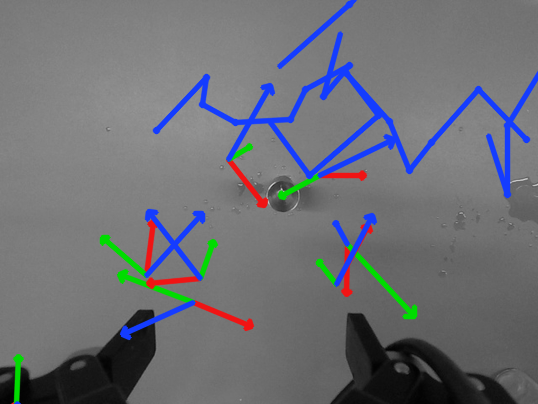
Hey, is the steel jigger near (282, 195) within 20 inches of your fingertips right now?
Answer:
yes
